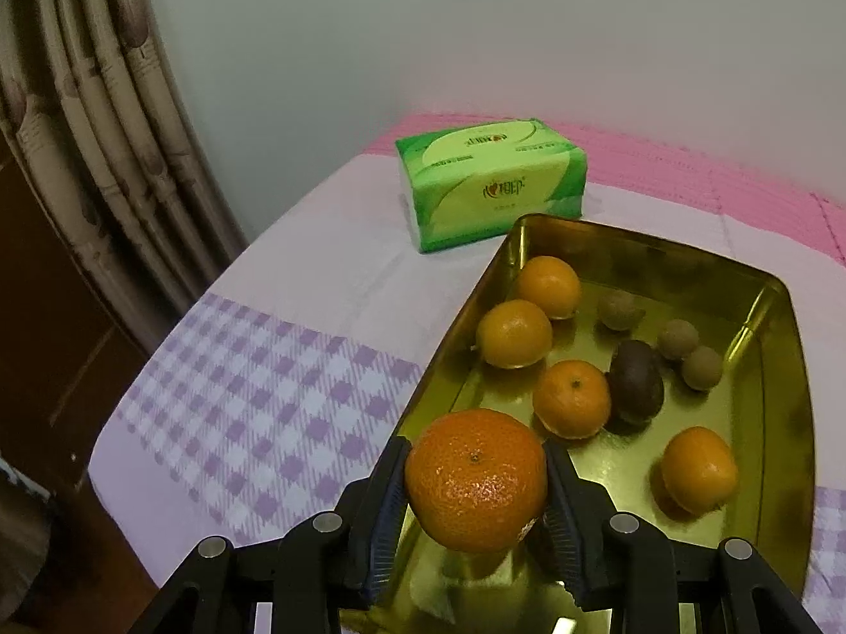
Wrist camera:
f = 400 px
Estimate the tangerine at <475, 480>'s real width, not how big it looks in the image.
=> 1.5 inches
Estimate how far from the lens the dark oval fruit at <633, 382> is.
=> 6.8 inches
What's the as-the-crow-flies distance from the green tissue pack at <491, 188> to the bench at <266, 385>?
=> 7.9 inches
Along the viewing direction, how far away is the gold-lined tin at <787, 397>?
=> 6.2 inches
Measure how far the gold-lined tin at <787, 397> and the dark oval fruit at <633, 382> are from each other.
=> 3.6 inches
